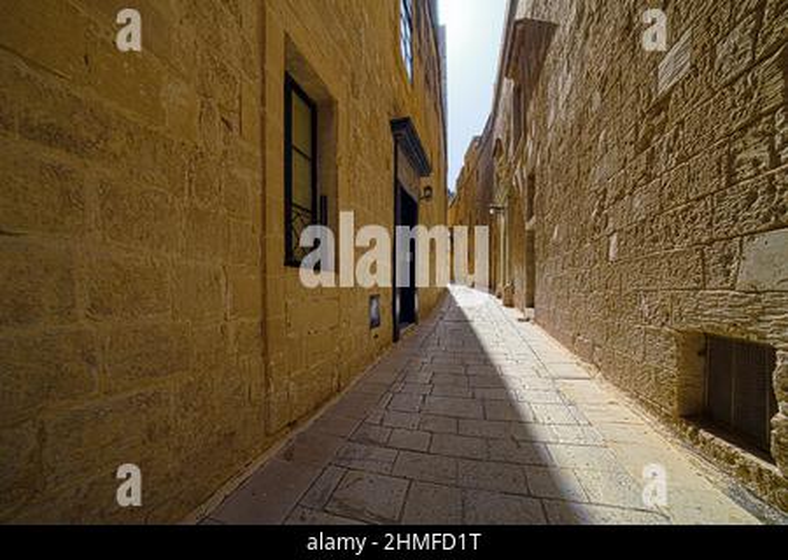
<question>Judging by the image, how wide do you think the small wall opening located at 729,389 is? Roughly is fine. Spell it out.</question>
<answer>seventy centimetres</answer>
